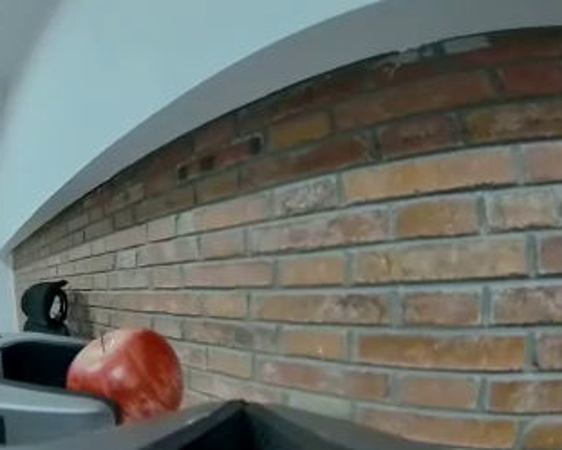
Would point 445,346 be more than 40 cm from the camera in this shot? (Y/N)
N
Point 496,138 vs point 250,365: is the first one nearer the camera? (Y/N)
Y
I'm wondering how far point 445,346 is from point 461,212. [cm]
About 17 cm
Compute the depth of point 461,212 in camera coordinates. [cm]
About 31 cm
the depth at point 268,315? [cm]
About 43 cm
